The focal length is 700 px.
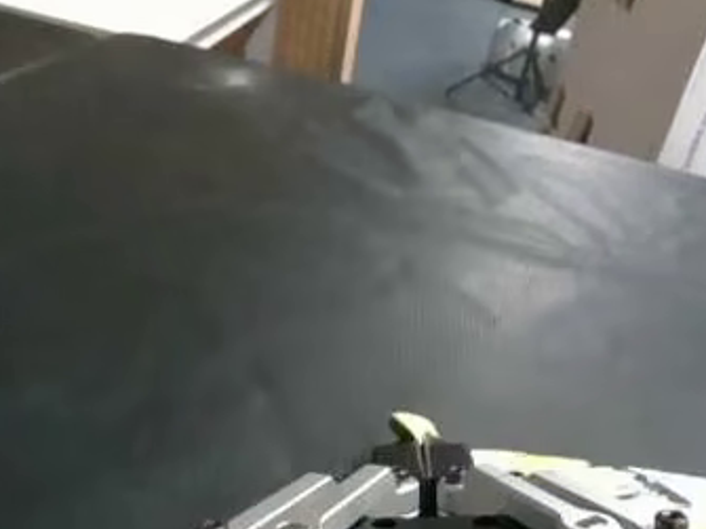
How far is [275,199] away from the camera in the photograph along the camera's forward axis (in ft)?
1.203

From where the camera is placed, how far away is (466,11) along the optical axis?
15.897 ft

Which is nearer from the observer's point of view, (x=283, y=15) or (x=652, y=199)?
(x=652, y=199)

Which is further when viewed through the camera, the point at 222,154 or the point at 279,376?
the point at 222,154

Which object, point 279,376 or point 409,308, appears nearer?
point 279,376

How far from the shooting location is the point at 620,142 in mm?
1299

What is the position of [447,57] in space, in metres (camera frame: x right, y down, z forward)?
(0.516, -1.109, 3.745)

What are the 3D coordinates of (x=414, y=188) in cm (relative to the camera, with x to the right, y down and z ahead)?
(3.7, -4.4, 41.0)

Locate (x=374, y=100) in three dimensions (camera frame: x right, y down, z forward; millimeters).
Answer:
(17, -122, 521)

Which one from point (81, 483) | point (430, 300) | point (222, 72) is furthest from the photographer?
point (222, 72)

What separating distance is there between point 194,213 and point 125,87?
6.32 inches

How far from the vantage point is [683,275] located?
37.9 cm

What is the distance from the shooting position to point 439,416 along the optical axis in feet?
0.823

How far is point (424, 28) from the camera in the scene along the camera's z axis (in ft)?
13.818

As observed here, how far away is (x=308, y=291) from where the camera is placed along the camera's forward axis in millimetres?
302

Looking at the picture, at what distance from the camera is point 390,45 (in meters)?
3.759

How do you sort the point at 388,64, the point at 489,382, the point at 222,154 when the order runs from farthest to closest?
1. the point at 388,64
2. the point at 222,154
3. the point at 489,382

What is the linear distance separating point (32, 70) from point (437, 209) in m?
0.273

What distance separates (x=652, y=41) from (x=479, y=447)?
1.193 metres

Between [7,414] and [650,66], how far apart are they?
1.252m

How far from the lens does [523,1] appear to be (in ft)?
17.035

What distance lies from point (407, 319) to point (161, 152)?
179 millimetres

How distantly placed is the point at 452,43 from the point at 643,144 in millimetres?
2997
